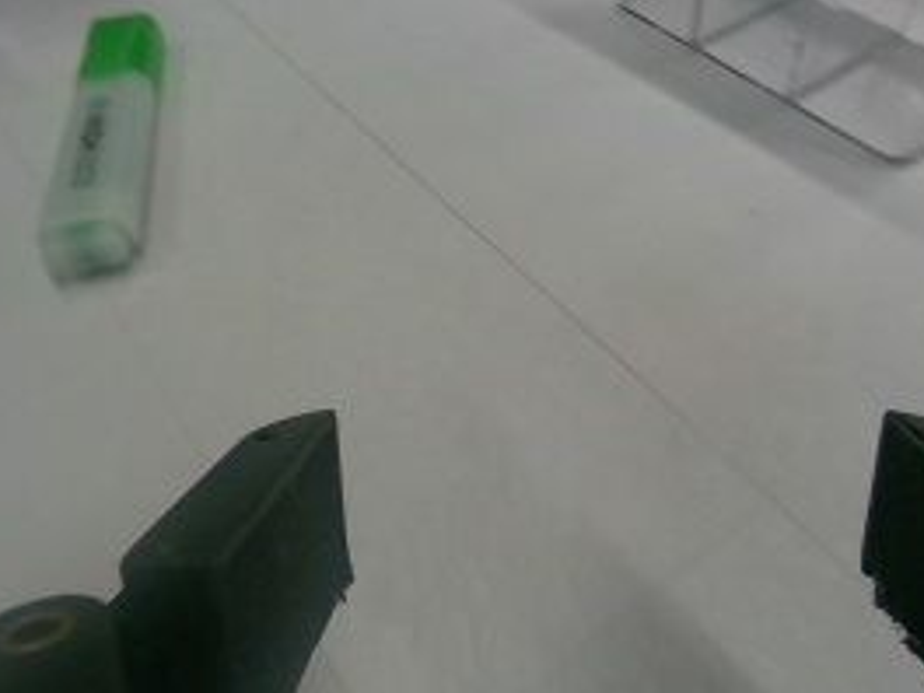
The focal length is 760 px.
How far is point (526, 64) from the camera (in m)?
0.26
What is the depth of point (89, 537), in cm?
16.9
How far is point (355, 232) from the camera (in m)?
0.22
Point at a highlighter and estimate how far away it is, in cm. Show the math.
Position in the image: (106, 145)
Opposite edges: (60, 142), (154, 154)
Span in pixels = √((154 - 60)² + (154 - 142)²) = 95 px
Real span ≈ 2.7 cm
Depth = focal length · real span / span in pixels = 760 · 2.7 / 95 = 21.6 cm
